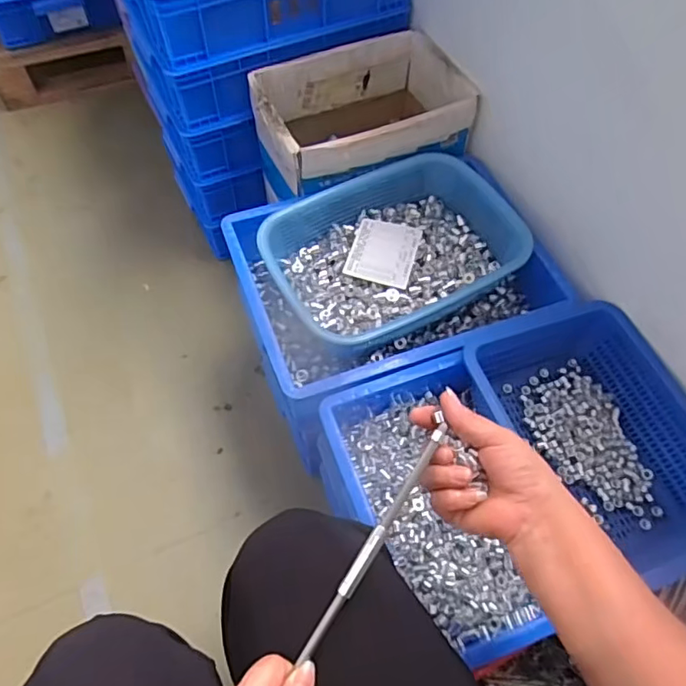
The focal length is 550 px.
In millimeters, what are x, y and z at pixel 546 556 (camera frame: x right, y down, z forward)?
(145, 152, 393)

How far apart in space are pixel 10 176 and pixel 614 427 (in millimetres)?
1276

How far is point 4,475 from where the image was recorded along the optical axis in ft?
2.917

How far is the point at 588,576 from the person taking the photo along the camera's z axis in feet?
1.235

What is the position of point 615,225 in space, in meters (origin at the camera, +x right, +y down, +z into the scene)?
(0.343, -0.148, 0.694)

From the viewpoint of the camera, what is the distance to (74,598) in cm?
82.0

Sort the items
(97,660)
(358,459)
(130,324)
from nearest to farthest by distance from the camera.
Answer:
(97,660) → (358,459) → (130,324)

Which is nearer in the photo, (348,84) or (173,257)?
(348,84)

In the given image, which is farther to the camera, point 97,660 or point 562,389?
point 562,389

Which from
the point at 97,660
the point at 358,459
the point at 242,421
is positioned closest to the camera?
the point at 97,660

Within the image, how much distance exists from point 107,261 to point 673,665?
3.654ft

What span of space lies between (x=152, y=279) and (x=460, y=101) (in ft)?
2.225

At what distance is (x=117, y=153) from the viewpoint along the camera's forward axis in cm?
134.4

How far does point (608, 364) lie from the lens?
730 mm

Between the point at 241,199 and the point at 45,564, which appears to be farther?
the point at 241,199

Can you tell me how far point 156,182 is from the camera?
50.69 inches

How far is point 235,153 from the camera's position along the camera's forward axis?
0.949m

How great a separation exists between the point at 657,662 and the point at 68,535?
81.6 centimetres

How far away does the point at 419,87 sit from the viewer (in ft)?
3.196

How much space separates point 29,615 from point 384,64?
1022 millimetres

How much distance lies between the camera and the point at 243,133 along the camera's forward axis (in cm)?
92.3

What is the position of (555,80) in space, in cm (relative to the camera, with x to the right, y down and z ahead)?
(26.4, -32.5, 68.5)

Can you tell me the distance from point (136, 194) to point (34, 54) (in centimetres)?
45.1
